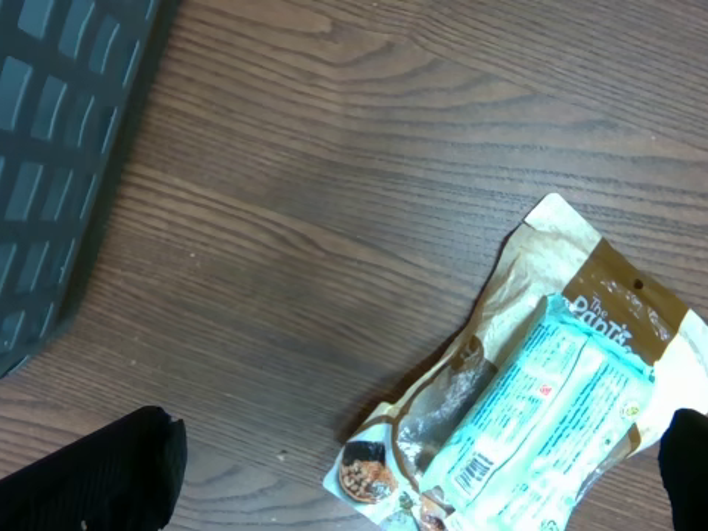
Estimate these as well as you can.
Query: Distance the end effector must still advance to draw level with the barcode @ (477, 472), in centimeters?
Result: approx. 11.0cm
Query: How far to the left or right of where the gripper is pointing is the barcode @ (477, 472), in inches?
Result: 1.5in right
